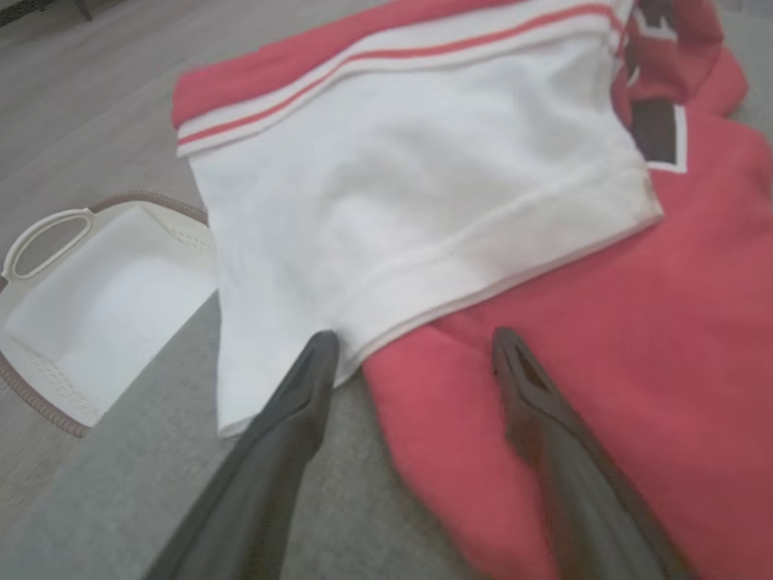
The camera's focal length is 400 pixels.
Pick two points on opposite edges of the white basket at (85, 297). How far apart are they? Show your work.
Real size ≈ 24.2 cm
Endpoints: (9, 383), (174, 200)
Size in pixels = √((174 − 9)² + (383 − 200)²) = 246 px
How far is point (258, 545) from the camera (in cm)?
6.0
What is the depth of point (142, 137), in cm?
83.0
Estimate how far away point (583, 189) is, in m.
0.085
